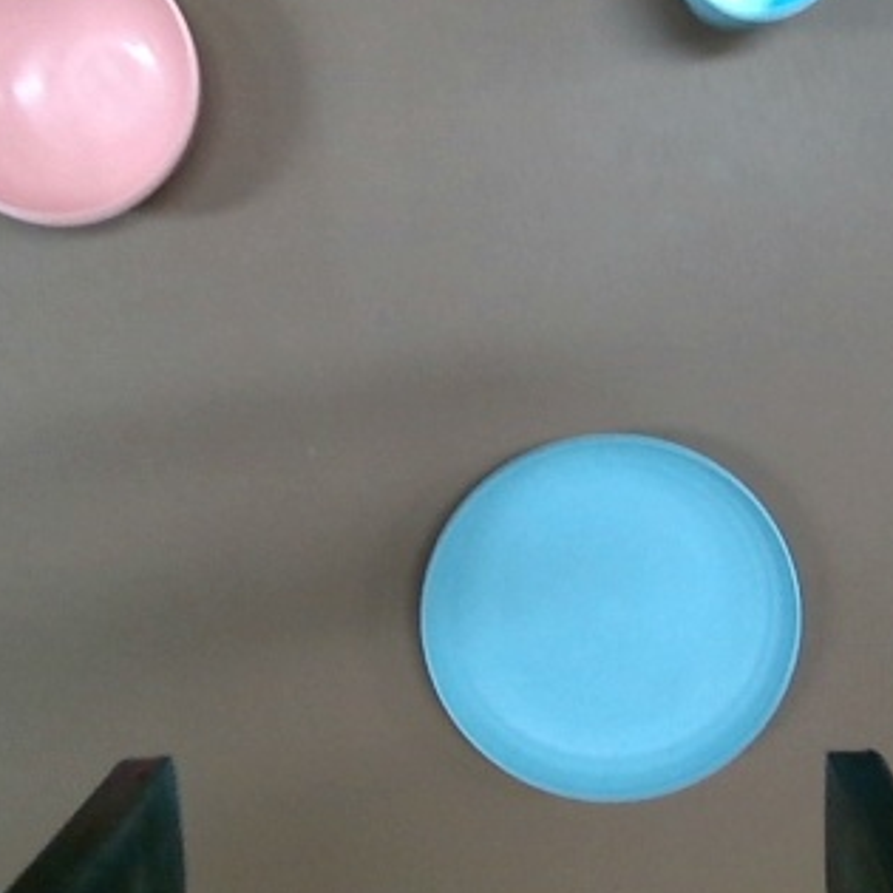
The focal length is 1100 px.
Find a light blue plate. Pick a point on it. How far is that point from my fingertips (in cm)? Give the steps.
Where the fingertips would meet: pixel (507, 769), depth: about 16.4 cm
Light blue plate: pixel (613, 585), depth: about 59.1 cm
Ahead = object depth - fingertip depth = 59.1 - 16.4 = 42.7 cm
Right of the fingertips: about 2.9 cm
Down from the fingertips: about 5.6 cm
Total distance = sqrt(ahead^2 + right^2 + down^2) = sqrt(42.7^2 + 2.9^2 + 5.6^2) = 43.2 cm
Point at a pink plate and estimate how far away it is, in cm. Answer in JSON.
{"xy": [52, 75], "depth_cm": 54.9}
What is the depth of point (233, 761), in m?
0.606
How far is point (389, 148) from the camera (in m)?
0.564
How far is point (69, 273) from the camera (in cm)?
57.1
